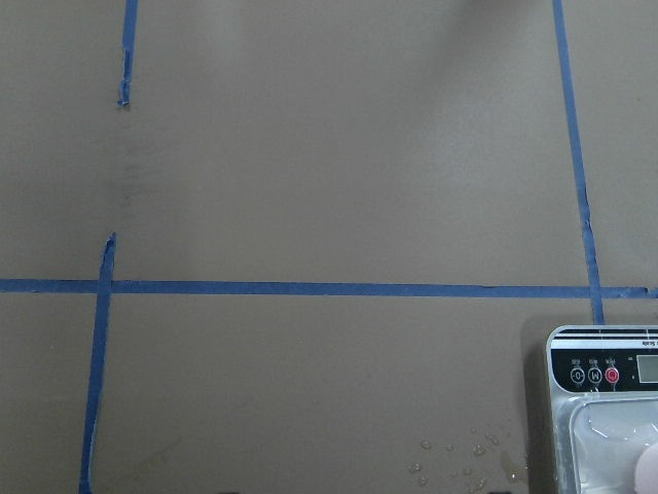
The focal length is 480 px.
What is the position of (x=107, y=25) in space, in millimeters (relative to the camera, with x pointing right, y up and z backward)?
(-188, 190, -403)

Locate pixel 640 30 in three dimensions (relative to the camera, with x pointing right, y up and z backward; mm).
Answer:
(309, 218, -472)

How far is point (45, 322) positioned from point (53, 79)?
0.196 m

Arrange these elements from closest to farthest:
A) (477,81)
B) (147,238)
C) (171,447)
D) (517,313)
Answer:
(171,447) < (147,238) < (517,313) < (477,81)

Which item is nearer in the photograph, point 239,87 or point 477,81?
point 239,87

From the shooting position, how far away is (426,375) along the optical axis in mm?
376

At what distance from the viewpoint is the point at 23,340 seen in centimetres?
34.5

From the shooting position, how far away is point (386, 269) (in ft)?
1.279

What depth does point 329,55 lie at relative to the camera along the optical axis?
16.67 inches

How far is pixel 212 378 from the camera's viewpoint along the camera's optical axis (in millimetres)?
356

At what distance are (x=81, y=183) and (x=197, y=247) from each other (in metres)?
0.103

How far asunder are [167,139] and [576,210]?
0.356m

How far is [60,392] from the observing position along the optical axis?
1.119 ft

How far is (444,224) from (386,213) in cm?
5.1

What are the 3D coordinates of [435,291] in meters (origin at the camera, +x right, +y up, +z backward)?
(0.087, -0.034, -0.392)

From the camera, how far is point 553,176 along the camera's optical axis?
42.7 centimetres

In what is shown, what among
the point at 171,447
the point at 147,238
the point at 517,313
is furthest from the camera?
the point at 517,313

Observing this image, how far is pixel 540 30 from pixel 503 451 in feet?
1.255

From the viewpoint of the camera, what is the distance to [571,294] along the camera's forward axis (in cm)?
40.5

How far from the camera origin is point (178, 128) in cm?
39.2

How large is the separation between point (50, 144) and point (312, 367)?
270 millimetres

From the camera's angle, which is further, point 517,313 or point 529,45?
point 529,45
